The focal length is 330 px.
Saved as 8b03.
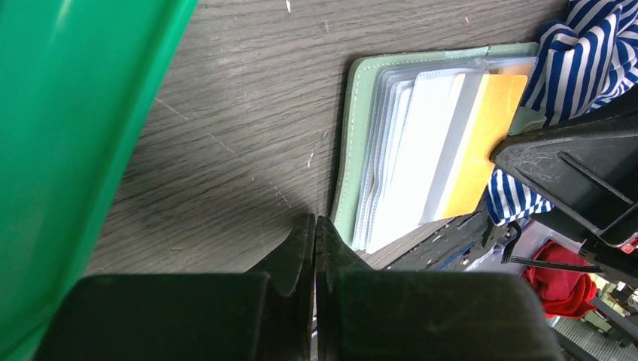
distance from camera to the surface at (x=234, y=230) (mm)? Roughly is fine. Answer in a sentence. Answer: Relative to the camera, the surface at (x=234, y=230) sits at a depth of 124 mm.
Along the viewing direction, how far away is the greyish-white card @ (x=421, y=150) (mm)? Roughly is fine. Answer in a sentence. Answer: The greyish-white card @ (x=421, y=150) has a depth from the camera of 158 mm.
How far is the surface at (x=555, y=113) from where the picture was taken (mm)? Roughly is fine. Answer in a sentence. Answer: Measured from the camera, the surface at (x=555, y=113) is 210 mm away.
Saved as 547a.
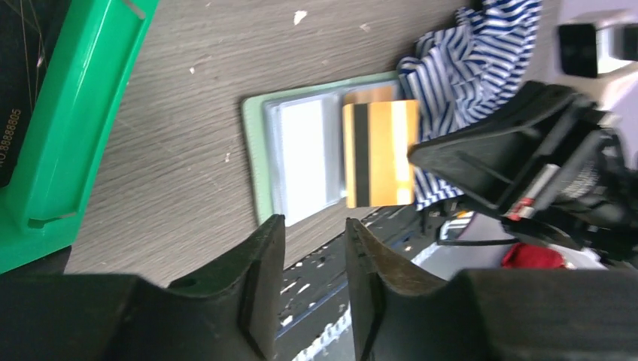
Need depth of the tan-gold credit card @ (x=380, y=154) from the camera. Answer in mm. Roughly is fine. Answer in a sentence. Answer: From the viewpoint of this photo, the tan-gold credit card @ (x=380, y=154) is 249 mm away.
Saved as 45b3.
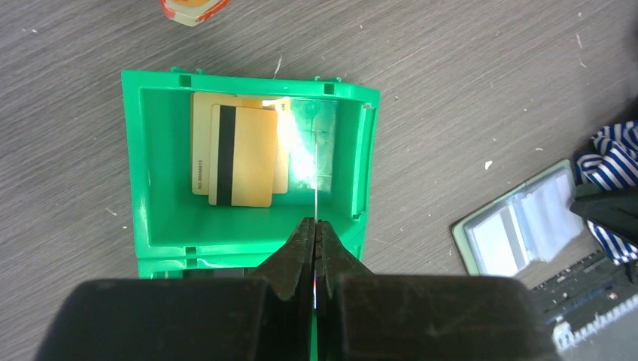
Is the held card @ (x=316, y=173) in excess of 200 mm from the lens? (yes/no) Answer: yes
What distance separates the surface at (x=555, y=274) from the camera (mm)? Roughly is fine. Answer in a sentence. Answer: The surface at (x=555, y=274) lies at roughly 414 mm from the camera.
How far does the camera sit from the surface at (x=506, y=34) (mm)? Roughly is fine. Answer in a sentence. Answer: The camera sees the surface at (x=506, y=34) at a depth of 312 mm.
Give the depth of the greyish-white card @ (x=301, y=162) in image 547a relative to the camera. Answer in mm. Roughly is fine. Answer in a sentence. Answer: The greyish-white card @ (x=301, y=162) in image 547a has a depth from the camera of 238 mm.
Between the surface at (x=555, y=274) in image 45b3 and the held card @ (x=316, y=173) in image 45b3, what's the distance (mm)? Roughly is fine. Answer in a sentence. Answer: Taking depth into account, the surface at (x=555, y=274) in image 45b3 and the held card @ (x=316, y=173) in image 45b3 are 350 mm apart.
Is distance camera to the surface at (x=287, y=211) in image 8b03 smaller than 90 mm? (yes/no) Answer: no
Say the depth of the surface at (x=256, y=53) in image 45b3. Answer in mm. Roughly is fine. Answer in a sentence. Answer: The surface at (x=256, y=53) in image 45b3 appears at a camera distance of 270 mm.
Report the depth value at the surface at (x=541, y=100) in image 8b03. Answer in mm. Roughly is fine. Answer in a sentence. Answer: The surface at (x=541, y=100) in image 8b03 has a depth from the camera of 208 mm.
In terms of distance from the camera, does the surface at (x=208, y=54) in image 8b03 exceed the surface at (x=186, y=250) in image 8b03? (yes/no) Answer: no
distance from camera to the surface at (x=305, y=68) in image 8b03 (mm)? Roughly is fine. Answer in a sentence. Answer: From where the picture was taken, the surface at (x=305, y=68) in image 8b03 is about 109 mm away.
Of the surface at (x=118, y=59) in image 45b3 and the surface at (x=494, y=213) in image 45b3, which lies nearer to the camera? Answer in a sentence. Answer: When the surface at (x=118, y=59) in image 45b3 and the surface at (x=494, y=213) in image 45b3 are compared by distance to the camera, the closer is the surface at (x=118, y=59) in image 45b3.
